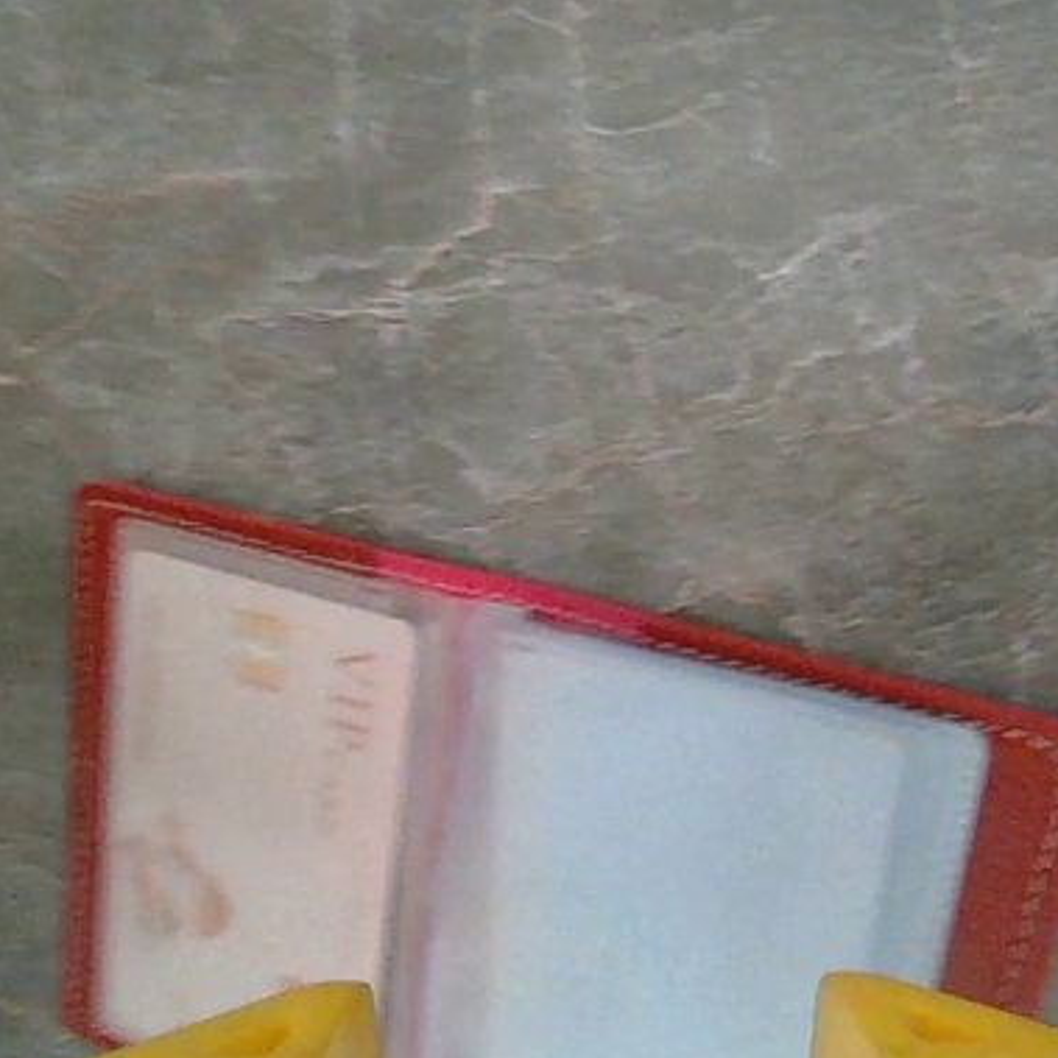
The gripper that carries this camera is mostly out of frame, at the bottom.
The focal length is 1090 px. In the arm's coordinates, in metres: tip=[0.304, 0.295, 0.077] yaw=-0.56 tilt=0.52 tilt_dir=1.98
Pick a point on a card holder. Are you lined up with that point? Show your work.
Card holder: pixel (590, 830)
Where the gripper would land: (769, 822)
Error right in the picture: about -0.026 m
Error up in the picture: about -0.005 m
Picture right, in the arm's axes = (cos(yaw), sin(yaw)) = (cos(-0.56), sin(-0.56)) = (0.847, -0.531)
Picture up, in the arm's axes = (-sin(yaw), cos(yaw)) = (0.531, 0.847)
Move = error right * picture right + error up * picture up = -0.026 * (0.847, -0.531) + (-0.005) * (0.531, 0.847) = (-0.025, 0.010) m
New position = tip + move = (0.304, 0.295) + (-0.025, 0.010) = (0.279, 0.305) m
Length of the move = sqrt((-0.025)^2 + 0.010^2) = 0.027 m
Lined up (within 0.02 m)? 0.027 >= 0.02, so no
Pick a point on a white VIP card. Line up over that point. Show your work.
White VIP card: pixel (261, 699)
Where the gripper would land: (769, 822)
Error right in the picture: about -0.085 m
Error up in the picture: about 0.008 m
Picture right, in the arm's axes = (cos(yaw), sin(yaw)) = (cos(-0.56), sin(-0.56)) = (0.847, -0.531)
Picture up, in the arm's axes = (-sin(yaw), cos(yaw)) = (0.531, 0.847)
Move = error right * picture right + error up * picture up = -0.085 * (0.847, -0.531) + 0.008 * (0.531, 0.847) = (-0.068, 0.052) m
New position = tip + move = (0.304, 0.295) + (-0.068, 0.052) = (0.236, 0.347) m
Length of the move = sqrt((-0.068)^2 + 0.052^2) = 0.086 m
Lined up already (within 0.02 m)? 0.086 >= 0.02, so no
